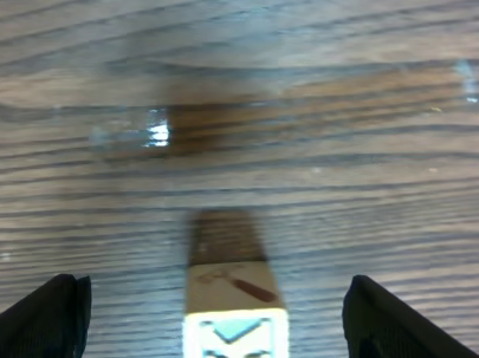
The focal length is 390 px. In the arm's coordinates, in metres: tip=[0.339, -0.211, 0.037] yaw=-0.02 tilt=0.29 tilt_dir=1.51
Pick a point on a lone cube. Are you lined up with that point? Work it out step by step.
Lone cube: pixel (234, 292)
Where the gripper would land: (199, 235)
Offset right in the picture ≈ 0.011 m
Offset up in the picture ≈ -0.012 m
Picture right, in the arm's axes = (cos(yaw), sin(yaw)) = (cos(-0.02), sin(-0.02)) = (1.000, -0.020)
Picture up, in the arm's axes = (-sin(yaw), cos(yaw)) = (0.020, 1.000)
Move = offset right * picture right + offset up * picture up = 0.011 * (1.000, -0.020) + (-0.012) * (0.020, 1.000) = (0.011, -0.012) m
New position = tip + move = (0.339, -0.211) + (0.011, -0.012) = (0.350, -0.223) m
Length of the move = sqrt(0.011^2 + (-0.012)^2) = 0.016 m
Lined up (within 0.02 m)? 0.016 < 0.02, so yes
